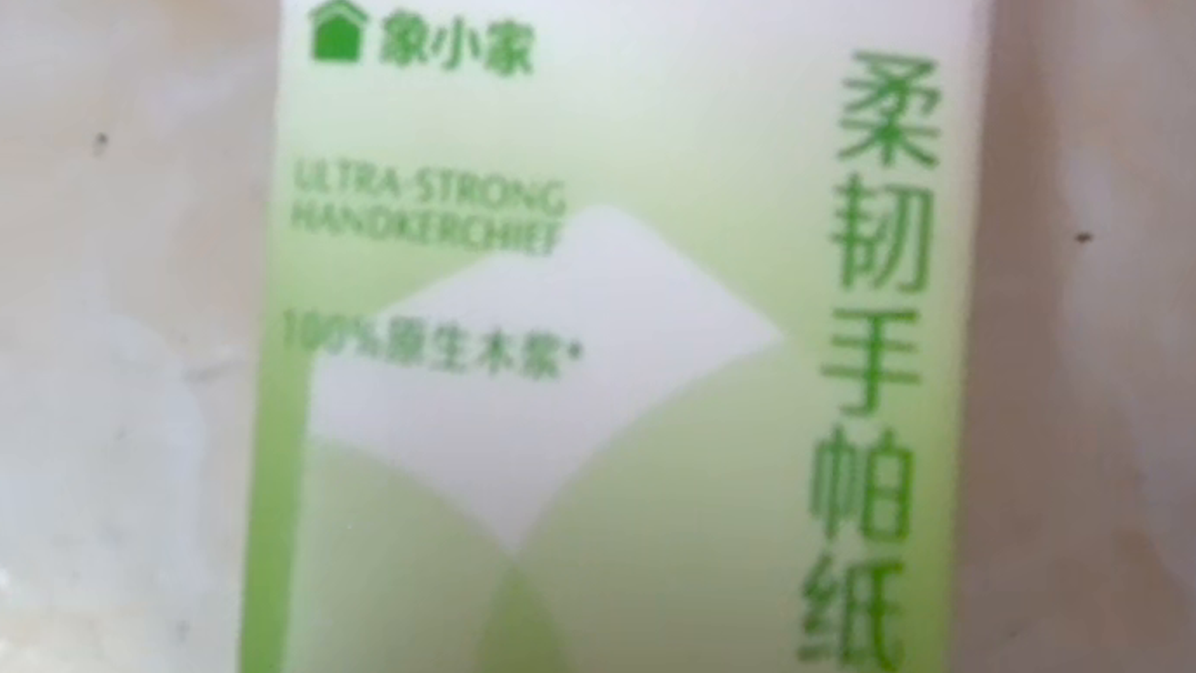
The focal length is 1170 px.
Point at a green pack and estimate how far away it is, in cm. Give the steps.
Position in the image: (621, 411)
Endpoints: (255, 454), (954, 499)
Apparent size = sqrt((954 - 255)^2 + (499 - 454)^2) = 700 px
Real size: about 4.9 cm
Distance = focal length * real size / apparent size = 1170 * 4.9 / 700 = 8.2 cm
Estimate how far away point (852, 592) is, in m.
0.08
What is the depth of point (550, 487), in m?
0.08
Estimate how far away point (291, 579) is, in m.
0.08
